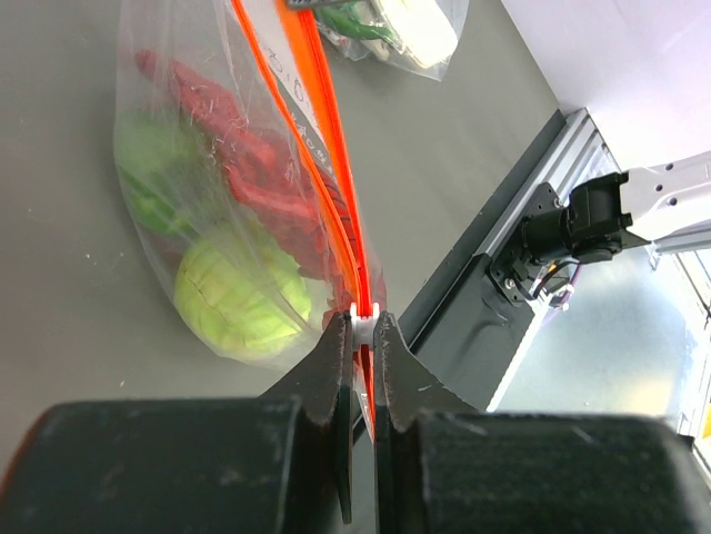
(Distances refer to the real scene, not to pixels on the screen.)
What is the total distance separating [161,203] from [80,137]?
0.288 ft

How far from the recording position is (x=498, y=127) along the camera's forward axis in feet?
1.95

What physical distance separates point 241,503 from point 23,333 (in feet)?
1.07

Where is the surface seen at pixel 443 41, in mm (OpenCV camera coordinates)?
(82, -223, 426)

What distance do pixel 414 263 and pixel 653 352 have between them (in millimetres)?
541

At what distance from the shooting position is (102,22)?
33.1cm

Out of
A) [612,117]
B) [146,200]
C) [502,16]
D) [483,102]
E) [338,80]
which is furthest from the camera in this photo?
[612,117]

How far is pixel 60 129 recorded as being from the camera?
0.30 meters

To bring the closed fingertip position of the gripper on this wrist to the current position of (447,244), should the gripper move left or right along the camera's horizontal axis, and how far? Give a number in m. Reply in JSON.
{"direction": "right", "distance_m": 0.099}

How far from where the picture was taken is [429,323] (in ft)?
1.58

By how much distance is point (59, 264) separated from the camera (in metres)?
0.29

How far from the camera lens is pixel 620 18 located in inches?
24.14

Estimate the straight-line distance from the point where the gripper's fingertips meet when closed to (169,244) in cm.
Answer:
21.1

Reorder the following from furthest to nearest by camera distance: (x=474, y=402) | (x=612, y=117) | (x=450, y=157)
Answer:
(x=612, y=117), (x=450, y=157), (x=474, y=402)

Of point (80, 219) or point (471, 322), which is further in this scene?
point (471, 322)

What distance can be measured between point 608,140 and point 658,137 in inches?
2.92

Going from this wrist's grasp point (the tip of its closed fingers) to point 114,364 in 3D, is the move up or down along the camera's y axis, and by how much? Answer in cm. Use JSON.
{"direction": "down", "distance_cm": 4.9}

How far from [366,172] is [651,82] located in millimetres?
508

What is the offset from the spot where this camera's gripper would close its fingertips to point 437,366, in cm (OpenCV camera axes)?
(8.1, 8.7, 31.8)

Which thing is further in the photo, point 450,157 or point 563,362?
point 563,362

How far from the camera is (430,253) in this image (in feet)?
1.61

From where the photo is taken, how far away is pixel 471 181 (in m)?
0.55

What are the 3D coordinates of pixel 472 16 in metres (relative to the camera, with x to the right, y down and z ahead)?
(0.156, -0.353, 0.603)

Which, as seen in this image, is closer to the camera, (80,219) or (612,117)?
(80,219)

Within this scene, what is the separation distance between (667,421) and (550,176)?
0.46 meters

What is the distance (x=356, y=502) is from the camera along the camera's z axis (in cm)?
39.2

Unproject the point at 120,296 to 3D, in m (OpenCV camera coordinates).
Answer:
(-0.174, 0.021, 0.312)
